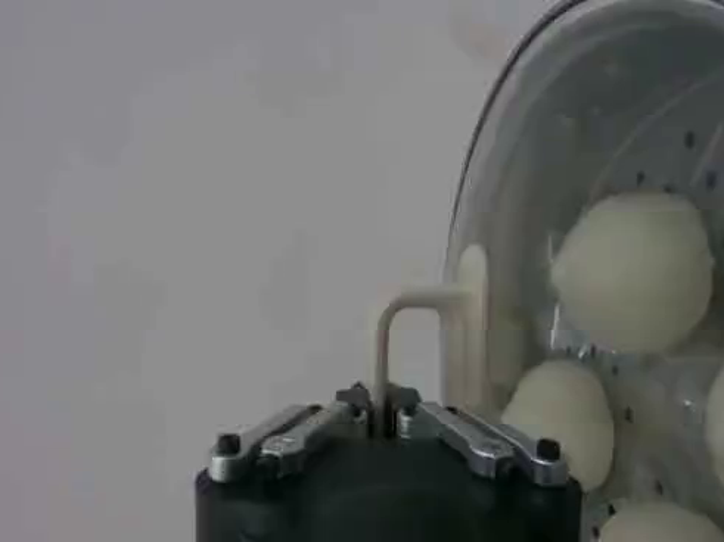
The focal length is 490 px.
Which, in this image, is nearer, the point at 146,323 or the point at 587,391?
the point at 587,391

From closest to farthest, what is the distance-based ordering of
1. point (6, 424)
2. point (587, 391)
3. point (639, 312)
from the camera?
point (639, 312) < point (587, 391) < point (6, 424)

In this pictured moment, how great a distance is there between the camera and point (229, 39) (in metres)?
0.51

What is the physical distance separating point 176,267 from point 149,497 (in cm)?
25.3

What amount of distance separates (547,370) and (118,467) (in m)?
0.47

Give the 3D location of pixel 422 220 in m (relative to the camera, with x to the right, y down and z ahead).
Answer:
(0.067, -0.056, 0.542)

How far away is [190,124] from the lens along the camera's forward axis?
50.9 cm

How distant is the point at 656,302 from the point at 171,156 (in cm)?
46.5

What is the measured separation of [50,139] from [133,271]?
16.0 cm

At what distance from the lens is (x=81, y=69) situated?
494mm

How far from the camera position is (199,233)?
0.53 m

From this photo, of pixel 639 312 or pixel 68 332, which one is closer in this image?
pixel 639 312

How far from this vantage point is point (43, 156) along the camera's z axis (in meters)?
0.50

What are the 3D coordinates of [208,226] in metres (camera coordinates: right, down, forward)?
(-0.167, -0.049, 0.525)

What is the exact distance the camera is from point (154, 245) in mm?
518

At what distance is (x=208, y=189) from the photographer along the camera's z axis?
519 mm

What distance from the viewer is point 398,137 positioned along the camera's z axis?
53.2 cm
